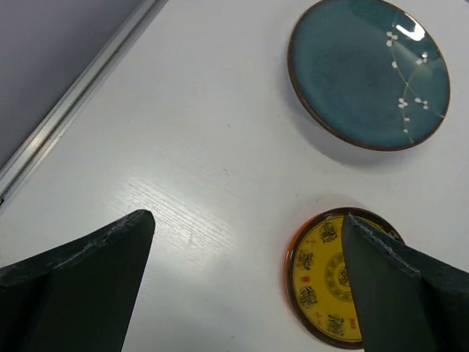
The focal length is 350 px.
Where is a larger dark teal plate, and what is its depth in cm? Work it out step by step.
Pixel: (368, 71)
Edge pixels: (306, 11), (430, 135)
Size in pixels = sqrt((430 - 306)^2 + (135 - 11)^2) = 175 px
True size ≈ 21.0 cm
Distance from the camera = focal length * true size / size in pixels = 350 * 21.0 / 175 = 42.0 cm
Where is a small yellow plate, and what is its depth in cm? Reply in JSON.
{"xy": [330, 277], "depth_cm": 39.1}
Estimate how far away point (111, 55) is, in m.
0.409
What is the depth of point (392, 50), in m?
0.453
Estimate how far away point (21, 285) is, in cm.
7.1
